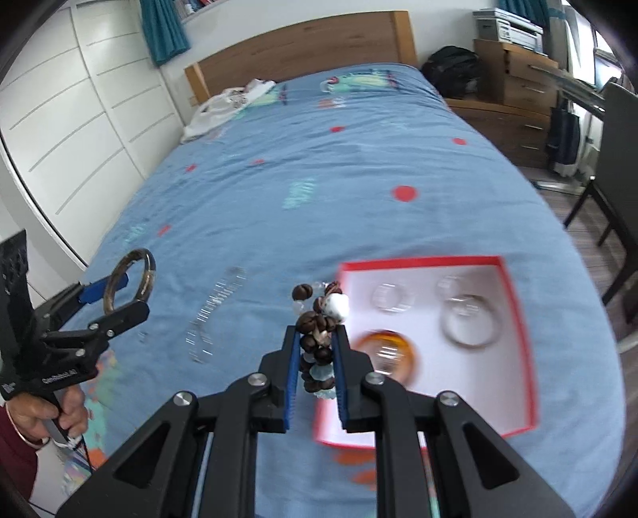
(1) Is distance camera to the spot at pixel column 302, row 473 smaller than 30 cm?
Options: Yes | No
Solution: Yes
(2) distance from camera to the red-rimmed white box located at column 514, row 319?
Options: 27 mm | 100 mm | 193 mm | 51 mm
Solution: 193 mm
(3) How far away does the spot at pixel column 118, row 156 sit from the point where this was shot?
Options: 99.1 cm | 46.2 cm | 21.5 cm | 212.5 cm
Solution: 99.1 cm
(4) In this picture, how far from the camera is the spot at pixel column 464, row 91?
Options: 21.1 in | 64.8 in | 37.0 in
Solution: 37.0 in
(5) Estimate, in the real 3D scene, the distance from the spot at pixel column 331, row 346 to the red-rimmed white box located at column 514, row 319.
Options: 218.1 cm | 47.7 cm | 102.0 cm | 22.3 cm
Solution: 22.3 cm
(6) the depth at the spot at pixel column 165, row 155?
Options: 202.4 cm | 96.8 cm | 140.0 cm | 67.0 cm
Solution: 140.0 cm
